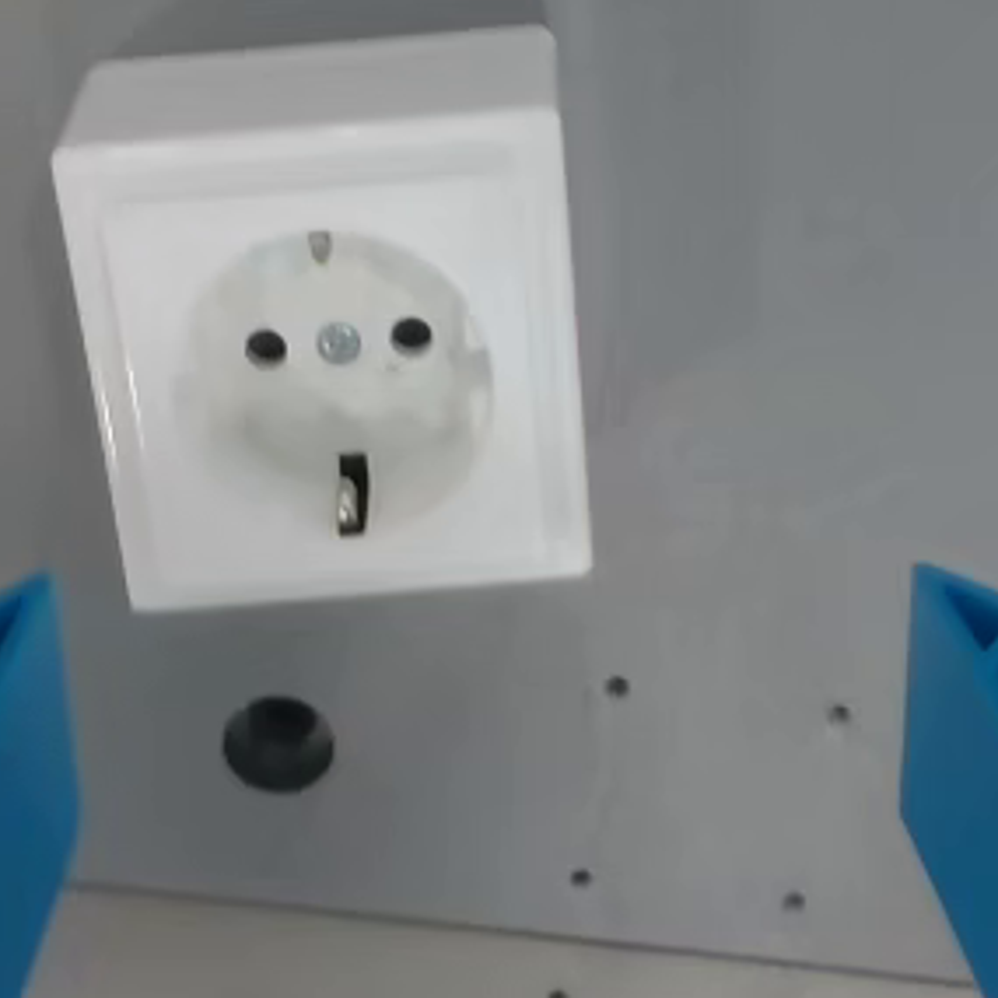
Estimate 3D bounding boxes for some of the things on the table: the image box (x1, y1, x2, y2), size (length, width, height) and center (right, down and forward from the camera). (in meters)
- white power socket: [53, 28, 592, 609], [0.062, 0.060, 0.050], [-0.021, -0.026, 0.282] m

